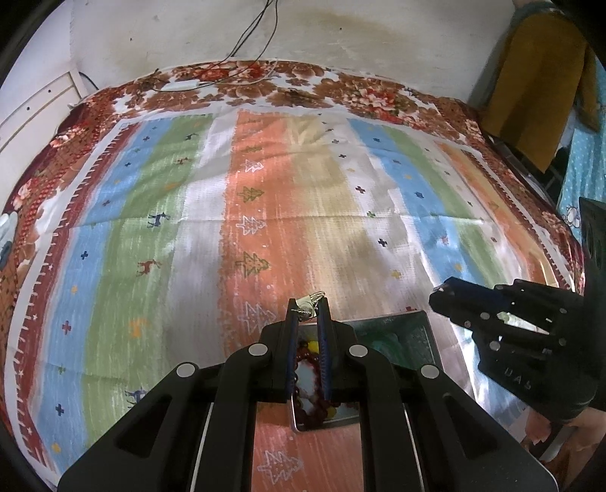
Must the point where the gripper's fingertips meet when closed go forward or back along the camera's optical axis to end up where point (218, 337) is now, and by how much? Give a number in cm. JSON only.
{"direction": "forward", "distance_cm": 9.0}

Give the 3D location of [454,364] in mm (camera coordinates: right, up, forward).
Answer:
(189, -146, 228)

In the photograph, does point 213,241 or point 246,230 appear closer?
point 213,241

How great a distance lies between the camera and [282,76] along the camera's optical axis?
699 mm

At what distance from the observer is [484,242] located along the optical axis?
0.403 metres

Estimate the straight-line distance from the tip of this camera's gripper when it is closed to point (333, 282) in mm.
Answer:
162

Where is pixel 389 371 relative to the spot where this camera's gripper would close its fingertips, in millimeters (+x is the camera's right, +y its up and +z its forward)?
(27, -5, -66)

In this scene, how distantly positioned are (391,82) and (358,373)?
3.877 feet

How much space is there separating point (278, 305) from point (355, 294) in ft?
0.315

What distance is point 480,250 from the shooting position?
38.3 centimetres

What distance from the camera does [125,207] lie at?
0.966ft

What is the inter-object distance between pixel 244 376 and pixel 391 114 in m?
0.905

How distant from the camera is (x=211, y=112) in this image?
0.518 m

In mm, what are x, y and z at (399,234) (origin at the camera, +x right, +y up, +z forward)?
(149, 25, 357)

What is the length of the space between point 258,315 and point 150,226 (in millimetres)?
207

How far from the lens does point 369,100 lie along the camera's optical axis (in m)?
0.728

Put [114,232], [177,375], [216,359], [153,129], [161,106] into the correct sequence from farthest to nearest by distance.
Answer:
[161,106], [153,129], [114,232], [216,359], [177,375]

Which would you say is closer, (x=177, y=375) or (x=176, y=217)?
(x=177, y=375)

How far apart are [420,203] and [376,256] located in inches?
7.51

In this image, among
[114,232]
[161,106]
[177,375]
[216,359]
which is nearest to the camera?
[177,375]

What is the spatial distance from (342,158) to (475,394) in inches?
19.04

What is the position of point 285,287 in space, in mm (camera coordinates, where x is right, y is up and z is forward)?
(-26, -44, 275)

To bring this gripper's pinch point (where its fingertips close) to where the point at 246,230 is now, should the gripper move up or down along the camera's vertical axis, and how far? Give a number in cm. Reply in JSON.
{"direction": "up", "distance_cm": 6.2}

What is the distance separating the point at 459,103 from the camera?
829 millimetres

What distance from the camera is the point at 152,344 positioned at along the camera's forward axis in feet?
0.641

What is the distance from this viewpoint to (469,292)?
0.138 meters
